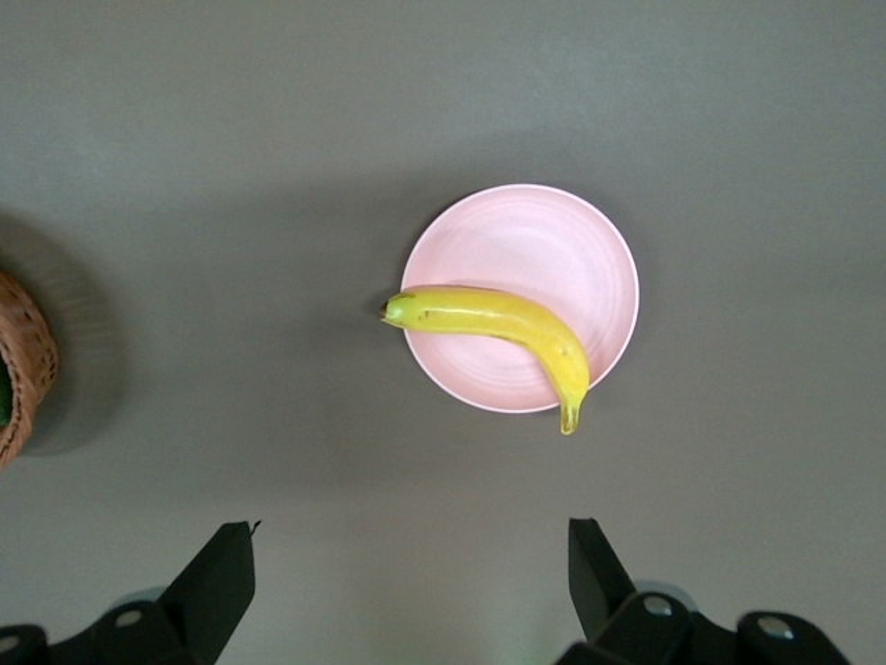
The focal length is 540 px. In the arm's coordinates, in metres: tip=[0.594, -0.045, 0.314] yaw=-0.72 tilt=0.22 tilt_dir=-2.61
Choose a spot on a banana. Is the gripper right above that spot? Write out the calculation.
Banana: pixel (465, 311)
Spot straight below the gripper: (453, 298)
Gap right in the picture ~ 0.009 m
Gap up in the picture ~ -0.009 m
Picture right, in the arm's axes = (cos(yaw), sin(yaw)) = (cos(-0.72), sin(-0.72)) = (0.752, -0.659)
Picture up, in the arm's axes = (-sin(yaw), cos(yaw)) = (0.659, 0.752)
Move = gap right * picture right + gap up * picture up = 0.009 * (0.752, -0.659) + (-0.009) * (0.659, 0.752) = (0.001, -0.013) m
New position = tip + move = (0.594, -0.045) + (0.001, -0.013) = (0.595, -0.058) m
Distance to move = sqrt(0.001**2 + (-0.013)**2) = 0.013 m
Lined up (within 0.02 m)? 0.013 < 0.02, so yes
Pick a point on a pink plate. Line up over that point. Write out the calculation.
Pink plate: pixel (533, 241)
Spot straight below the gripper: (453, 298)
Gap right in the picture ~ 0.065 m
Gap up in the picture ~ 0.040 m
Picture right, in the arm's axes = (cos(yaw), sin(yaw)) = (cos(-0.72), sin(-0.72)) = (0.752, -0.659)
Picture up, in the arm's axes = (-sin(yaw), cos(yaw)) = (0.659, 0.752)
Move = gap right * picture right + gap up * picture up = 0.065 * (0.752, -0.659) + 0.040 * (0.659, 0.752) = (0.075, -0.013) m
New position = tip + move = (0.594, -0.045) + (0.075, -0.013) = (0.669, -0.058) m
Distance to move = sqrt(0.075**2 + (-0.013)**2) = 0.076 m
Already lined up (within 0.02 m)? 0.076 >= 0.02, so no
